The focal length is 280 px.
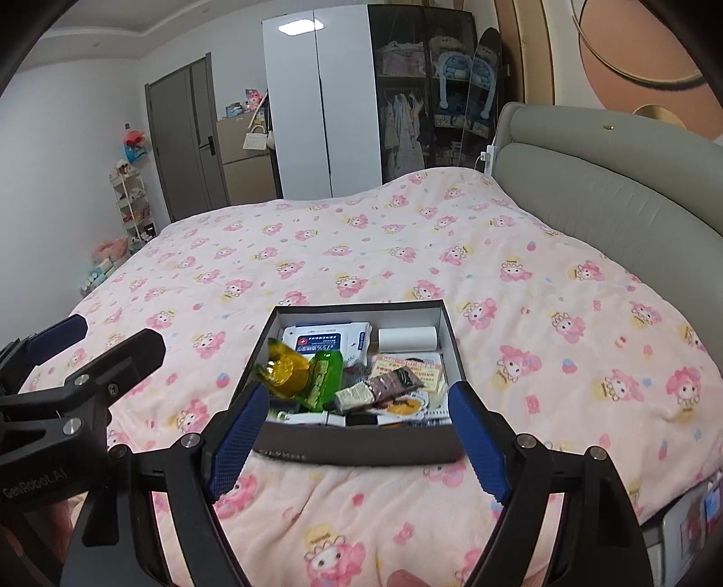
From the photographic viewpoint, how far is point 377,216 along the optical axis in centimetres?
103.2

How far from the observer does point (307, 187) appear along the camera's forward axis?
197.9 centimetres

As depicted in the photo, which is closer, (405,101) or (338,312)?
(338,312)

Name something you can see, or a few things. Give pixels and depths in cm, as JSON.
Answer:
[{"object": "box", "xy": [357, 445], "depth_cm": 30.0}, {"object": "wipes", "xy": [328, 343], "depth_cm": 44.9}]

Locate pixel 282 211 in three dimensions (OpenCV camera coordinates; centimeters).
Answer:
(-32.0, -41.8, 111.0)

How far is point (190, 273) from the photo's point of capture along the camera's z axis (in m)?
0.811

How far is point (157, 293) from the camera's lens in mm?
722

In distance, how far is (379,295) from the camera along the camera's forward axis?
2.076ft

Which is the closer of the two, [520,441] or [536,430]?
[520,441]

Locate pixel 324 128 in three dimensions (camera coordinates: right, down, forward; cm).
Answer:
(-23.7, -130.2, 170.1)

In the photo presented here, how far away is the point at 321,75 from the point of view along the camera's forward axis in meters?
1.443

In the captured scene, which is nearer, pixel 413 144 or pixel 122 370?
pixel 122 370

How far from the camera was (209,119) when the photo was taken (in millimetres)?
1951

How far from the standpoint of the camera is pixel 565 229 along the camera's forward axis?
2.222ft

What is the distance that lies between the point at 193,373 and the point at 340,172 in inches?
72.67

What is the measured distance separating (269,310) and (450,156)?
6.323ft

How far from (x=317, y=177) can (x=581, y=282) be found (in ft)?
6.246

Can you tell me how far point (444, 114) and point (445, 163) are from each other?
39.7 cm
